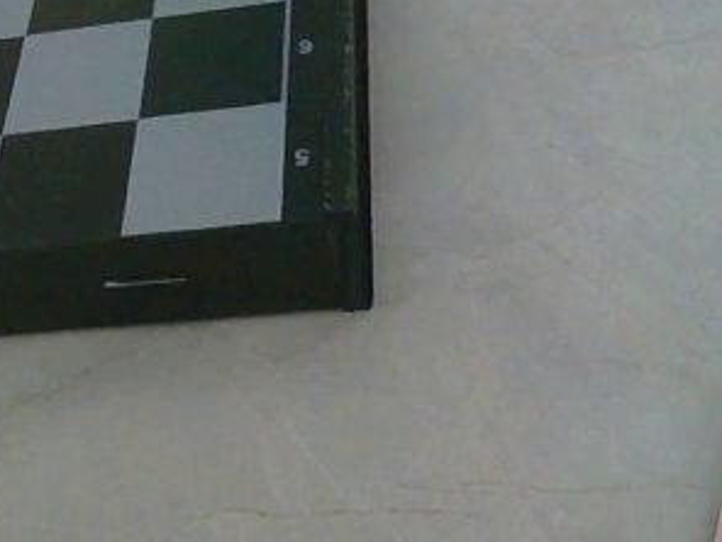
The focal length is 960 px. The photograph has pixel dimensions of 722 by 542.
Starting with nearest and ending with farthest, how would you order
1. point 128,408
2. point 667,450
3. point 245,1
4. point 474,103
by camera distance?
point 667,450
point 128,408
point 245,1
point 474,103

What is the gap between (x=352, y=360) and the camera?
25.7cm

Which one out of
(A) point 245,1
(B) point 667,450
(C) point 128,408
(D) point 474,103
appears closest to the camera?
(B) point 667,450

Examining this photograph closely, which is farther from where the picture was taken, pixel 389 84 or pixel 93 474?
pixel 389 84

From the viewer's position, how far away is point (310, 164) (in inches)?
9.61

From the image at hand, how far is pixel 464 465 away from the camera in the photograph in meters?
0.235

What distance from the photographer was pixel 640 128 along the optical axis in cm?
29.1

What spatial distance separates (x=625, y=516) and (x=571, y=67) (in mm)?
146

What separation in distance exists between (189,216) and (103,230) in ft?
0.073

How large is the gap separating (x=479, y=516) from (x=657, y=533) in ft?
0.133

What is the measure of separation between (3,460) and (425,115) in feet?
0.530

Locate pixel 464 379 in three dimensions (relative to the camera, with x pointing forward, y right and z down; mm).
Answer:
(249, 27, 28)

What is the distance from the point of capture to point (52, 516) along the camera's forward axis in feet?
0.787

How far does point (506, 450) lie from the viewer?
236 mm

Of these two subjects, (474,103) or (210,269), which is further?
(474,103)

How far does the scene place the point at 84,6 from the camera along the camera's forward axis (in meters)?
0.293

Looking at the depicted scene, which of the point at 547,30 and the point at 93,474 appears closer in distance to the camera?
the point at 93,474

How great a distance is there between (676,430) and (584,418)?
2.2 cm

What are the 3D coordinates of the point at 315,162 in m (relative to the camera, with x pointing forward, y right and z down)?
(0.244, -0.012, -0.027)

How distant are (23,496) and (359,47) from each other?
0.170m

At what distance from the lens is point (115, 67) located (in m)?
0.275

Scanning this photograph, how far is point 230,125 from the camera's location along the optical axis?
0.256 m

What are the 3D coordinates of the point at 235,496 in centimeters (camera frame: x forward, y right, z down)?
(23.7, -3.2, 5.7)
